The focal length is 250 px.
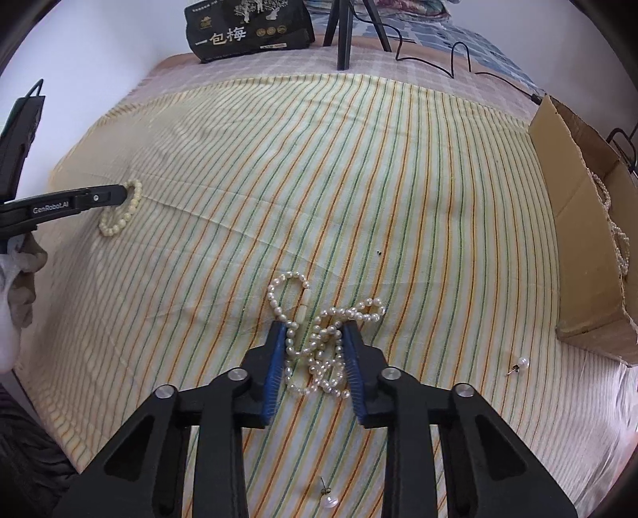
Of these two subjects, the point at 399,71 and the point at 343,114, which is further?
the point at 399,71

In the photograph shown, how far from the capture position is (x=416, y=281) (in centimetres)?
12.4

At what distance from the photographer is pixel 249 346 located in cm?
11.8

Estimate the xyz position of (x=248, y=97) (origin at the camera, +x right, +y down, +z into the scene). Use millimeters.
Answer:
(-72, -183, 216)

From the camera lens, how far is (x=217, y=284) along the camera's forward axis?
0.133 metres

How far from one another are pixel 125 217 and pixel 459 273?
0.252 meters

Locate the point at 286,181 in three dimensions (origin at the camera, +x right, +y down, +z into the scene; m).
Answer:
(-0.019, -0.057, 0.158)

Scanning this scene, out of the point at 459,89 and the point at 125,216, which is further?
the point at 459,89

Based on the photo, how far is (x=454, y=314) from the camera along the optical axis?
115 mm

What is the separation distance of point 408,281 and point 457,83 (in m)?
0.317

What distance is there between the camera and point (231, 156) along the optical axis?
0.175m

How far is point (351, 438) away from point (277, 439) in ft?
0.120

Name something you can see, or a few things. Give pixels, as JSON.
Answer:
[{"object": "cardboard box", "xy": [577, 222]}, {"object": "tangled white pearl necklace", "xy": [319, 339]}]

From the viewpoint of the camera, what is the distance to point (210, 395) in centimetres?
6.6

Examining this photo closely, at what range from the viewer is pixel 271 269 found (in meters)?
0.134

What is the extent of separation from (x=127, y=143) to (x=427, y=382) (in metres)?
0.383

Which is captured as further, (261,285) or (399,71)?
(399,71)

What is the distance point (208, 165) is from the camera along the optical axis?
174 mm
